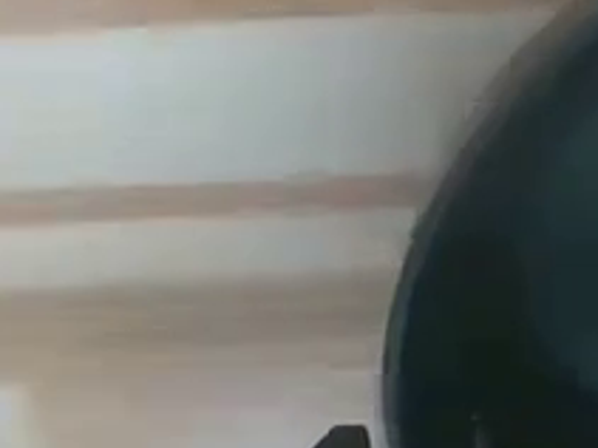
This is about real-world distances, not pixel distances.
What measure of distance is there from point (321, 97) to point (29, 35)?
6.4 cm

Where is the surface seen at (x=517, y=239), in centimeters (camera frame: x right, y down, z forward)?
(4.7, 0.4, 19.7)

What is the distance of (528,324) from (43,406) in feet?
0.418

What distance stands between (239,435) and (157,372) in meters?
0.029

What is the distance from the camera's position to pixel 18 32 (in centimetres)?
20.2

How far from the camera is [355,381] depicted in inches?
9.39

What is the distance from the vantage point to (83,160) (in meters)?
0.214

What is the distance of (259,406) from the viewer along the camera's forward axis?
24.2 centimetres

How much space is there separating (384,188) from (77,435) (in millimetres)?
107

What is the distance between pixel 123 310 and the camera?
23.0 centimetres

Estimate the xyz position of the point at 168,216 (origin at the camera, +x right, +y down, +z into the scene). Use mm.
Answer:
(-30, -1, 219)

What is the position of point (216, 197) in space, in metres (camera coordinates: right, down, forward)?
(-0.019, -0.006, 0.217)

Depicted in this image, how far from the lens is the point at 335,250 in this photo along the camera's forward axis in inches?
8.77

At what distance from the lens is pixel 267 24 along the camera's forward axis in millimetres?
201

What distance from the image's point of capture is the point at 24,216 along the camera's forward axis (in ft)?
0.721

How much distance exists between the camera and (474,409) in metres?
0.185

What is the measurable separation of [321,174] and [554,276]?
5.7cm

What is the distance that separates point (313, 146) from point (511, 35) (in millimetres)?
50
